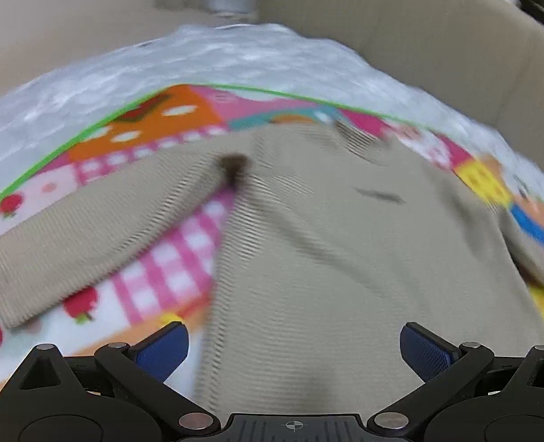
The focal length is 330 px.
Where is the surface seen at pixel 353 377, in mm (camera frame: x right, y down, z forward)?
(47, 91, 173)

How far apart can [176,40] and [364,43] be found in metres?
0.503

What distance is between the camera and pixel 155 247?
0.710 feet

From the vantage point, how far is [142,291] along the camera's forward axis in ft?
0.637

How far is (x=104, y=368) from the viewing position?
0.254 feet

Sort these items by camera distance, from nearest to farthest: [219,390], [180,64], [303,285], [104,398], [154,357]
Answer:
1. [104,398]
2. [154,357]
3. [219,390]
4. [303,285]
5. [180,64]

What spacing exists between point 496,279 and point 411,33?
683 millimetres

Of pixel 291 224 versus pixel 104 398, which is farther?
pixel 291 224

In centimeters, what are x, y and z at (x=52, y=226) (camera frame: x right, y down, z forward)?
(-15.7, 0.1, 19.8)

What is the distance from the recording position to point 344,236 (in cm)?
24.2

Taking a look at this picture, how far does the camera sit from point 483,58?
58.0cm

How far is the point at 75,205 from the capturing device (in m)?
0.213

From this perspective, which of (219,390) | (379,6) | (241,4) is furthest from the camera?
(241,4)

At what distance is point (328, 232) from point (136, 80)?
1.080ft

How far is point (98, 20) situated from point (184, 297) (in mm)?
1452

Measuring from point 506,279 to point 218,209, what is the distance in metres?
0.270

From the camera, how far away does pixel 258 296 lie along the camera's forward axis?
199 mm

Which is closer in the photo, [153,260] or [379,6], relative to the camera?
[153,260]

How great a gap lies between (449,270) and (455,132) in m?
0.336

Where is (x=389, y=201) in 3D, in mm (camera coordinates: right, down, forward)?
(105, -18, 283)

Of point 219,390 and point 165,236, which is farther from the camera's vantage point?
point 165,236

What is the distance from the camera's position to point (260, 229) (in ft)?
0.748

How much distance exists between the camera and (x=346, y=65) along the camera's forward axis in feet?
1.870
